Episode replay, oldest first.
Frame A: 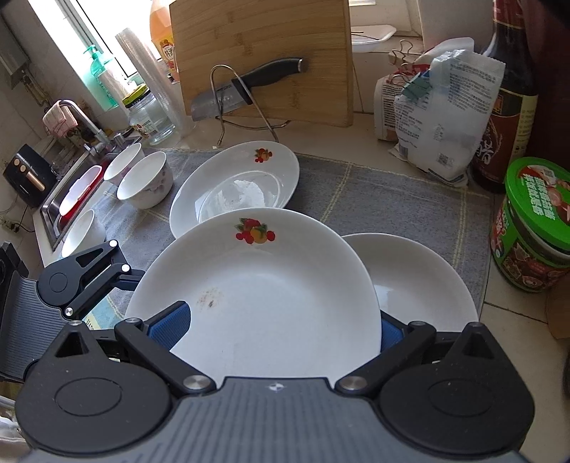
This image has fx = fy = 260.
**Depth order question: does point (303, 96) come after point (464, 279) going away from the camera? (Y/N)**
Y

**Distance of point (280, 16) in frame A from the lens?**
Approx. 228 mm

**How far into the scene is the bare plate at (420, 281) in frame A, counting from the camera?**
Approx. 188 mm

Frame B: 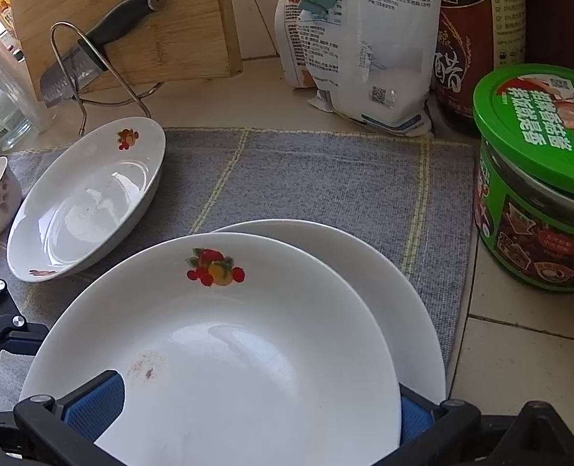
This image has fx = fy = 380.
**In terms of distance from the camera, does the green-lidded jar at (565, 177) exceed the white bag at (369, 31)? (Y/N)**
N

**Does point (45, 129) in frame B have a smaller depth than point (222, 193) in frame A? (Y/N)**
N

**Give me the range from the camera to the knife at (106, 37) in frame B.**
Approx. 282 mm

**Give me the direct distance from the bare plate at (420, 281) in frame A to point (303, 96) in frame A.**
Approx. 241 mm

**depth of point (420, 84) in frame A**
Approx. 190 mm

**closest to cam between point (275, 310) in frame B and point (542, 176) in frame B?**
Point (542, 176) in frame B

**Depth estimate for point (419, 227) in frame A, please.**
Approx. 228 mm

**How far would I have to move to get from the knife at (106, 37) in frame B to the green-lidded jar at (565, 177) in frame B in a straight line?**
Approx. 342 mm

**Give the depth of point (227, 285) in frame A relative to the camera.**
Approx. 169 mm

